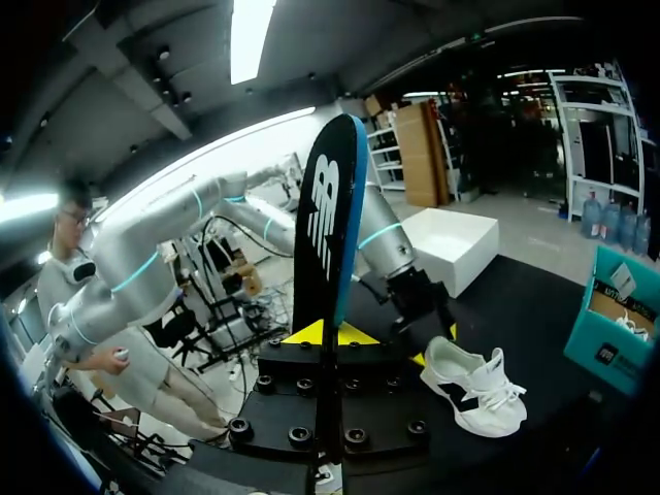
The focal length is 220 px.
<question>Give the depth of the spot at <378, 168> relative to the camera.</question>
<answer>5.1 meters</answer>
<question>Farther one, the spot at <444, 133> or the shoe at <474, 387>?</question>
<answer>the spot at <444, 133></answer>
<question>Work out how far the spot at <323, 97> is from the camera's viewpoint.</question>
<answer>4.5 meters</answer>
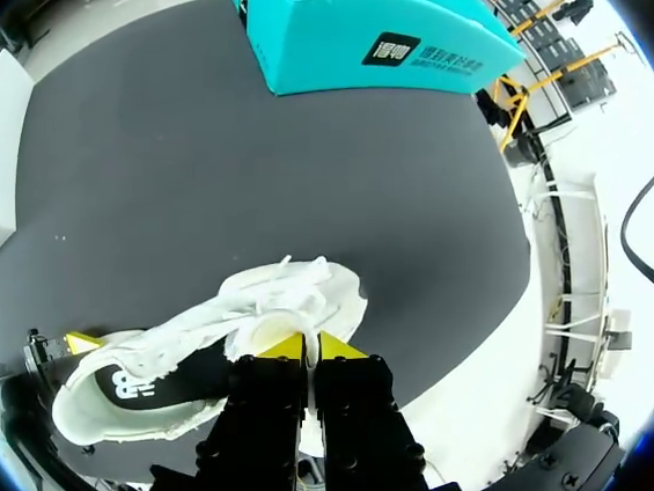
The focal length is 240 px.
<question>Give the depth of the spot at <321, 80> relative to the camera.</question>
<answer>0.2 meters</answer>
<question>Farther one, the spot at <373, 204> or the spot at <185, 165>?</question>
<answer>the spot at <373, 204></answer>
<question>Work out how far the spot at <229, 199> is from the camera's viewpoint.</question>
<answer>0.2 meters</answer>
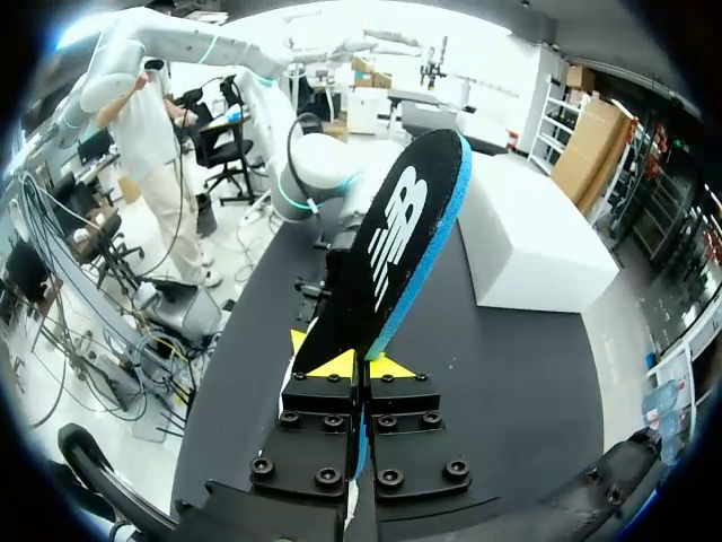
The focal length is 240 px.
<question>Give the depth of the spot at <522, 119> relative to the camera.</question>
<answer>3.2 meters</answer>
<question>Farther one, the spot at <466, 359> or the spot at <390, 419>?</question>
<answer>the spot at <466, 359></answer>
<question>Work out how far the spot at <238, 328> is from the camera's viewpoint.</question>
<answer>0.3 meters</answer>
